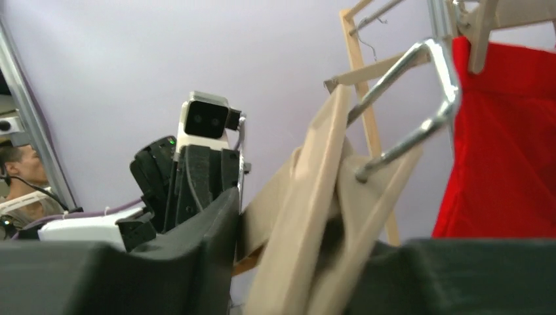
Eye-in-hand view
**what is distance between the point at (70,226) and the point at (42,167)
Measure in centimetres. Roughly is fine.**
Approximately 42cm

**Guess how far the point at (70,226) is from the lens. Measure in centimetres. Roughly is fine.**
Approximately 41cm

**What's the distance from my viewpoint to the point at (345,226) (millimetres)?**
Approximately 69mm

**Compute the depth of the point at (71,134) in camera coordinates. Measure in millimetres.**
Approximately 685mm

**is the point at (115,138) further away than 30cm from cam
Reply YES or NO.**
YES

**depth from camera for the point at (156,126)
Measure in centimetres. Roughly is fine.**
Approximately 70cm

